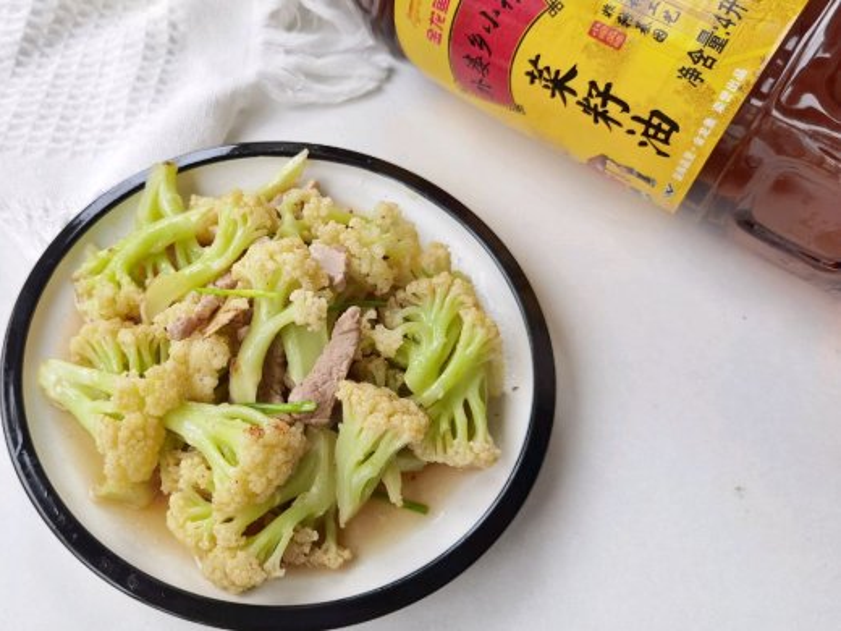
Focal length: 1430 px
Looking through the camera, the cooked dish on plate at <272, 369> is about 22.5 inches away.
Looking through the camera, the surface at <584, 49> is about 23.0 inches away.
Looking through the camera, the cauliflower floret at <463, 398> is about 22.2 inches away.
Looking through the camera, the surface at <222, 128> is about 26.5 inches away.
